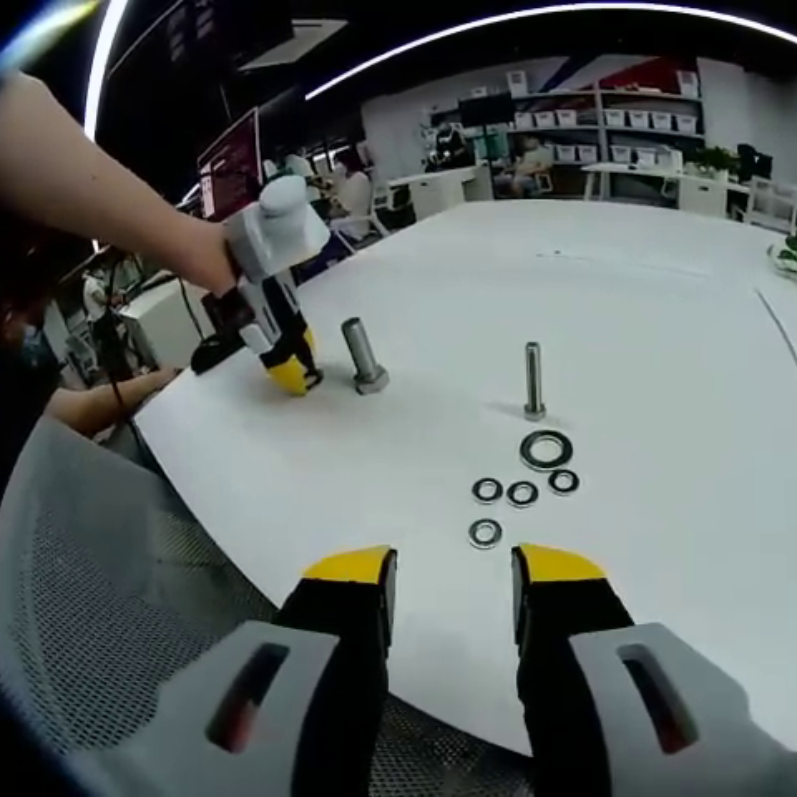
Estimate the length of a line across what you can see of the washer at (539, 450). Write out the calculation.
Physical span ≈ 3.6 cm
Endpoints: (520, 450), (572, 450)
Apparent span = 572 − 520 = 52 px
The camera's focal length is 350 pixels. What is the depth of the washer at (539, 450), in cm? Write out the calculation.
Distance from the camera = focal length × physical span / apparent span = 350 × 3.6 / 52 = 24.2 cm
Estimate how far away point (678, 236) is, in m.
0.557
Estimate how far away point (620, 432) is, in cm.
22.4
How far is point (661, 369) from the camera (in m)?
0.263
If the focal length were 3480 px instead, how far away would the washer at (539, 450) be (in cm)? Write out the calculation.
Distance from the camera = focal length × physical span / apparent span = 3480 × 3.6 / 52 = 240.9 cm
